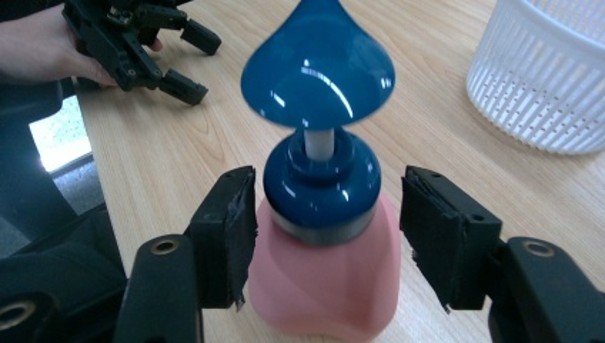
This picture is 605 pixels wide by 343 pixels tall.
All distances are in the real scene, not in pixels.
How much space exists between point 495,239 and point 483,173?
19.3 centimetres

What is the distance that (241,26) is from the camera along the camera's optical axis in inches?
15.57

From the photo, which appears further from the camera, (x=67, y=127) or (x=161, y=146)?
(x=67, y=127)

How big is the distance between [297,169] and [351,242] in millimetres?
46

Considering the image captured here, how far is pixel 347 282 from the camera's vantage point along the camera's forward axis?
0.376 feet

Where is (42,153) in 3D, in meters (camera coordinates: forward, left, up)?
(1.196, 1.010, 0.068)

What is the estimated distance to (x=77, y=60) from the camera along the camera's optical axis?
0.28m

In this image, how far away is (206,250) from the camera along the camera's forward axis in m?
0.07

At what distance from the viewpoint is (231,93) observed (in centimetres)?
32.0

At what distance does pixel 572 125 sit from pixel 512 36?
73mm

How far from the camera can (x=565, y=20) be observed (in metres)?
0.26

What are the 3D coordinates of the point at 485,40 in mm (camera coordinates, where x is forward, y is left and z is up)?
(247, -147, 104)

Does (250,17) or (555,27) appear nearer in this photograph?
(555,27)

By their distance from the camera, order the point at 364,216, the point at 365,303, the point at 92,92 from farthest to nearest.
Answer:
1. the point at 92,92
2. the point at 365,303
3. the point at 364,216

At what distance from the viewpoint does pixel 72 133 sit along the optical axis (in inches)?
49.37

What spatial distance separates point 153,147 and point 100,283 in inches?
4.85

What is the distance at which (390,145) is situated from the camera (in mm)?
262

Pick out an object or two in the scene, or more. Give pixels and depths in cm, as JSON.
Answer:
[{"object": "basket", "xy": [542, 79], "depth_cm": 20.5}]
